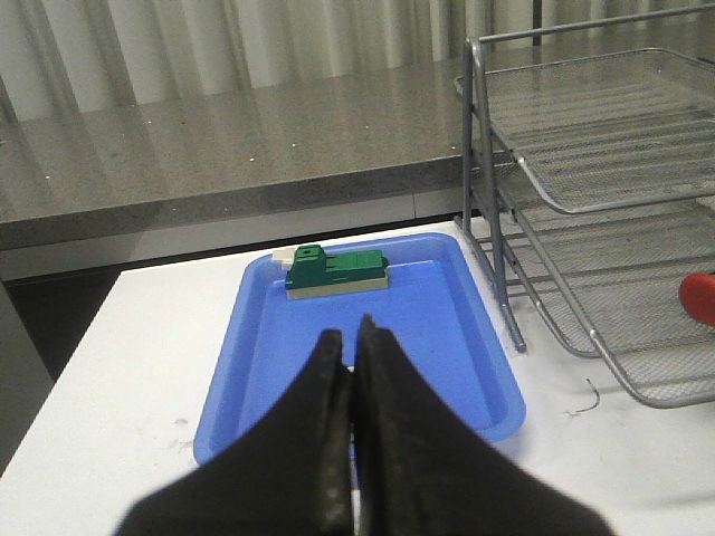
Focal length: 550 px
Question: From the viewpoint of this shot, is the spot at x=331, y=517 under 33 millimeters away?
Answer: Nope.

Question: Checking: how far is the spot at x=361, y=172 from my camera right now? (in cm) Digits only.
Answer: 72.3

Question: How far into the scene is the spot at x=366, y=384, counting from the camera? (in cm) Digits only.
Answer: 10.2

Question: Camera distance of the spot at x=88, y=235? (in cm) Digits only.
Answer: 74.0

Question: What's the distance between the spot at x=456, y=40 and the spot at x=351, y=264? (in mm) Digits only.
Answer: 837

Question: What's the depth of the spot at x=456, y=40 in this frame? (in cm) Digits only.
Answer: 126.6

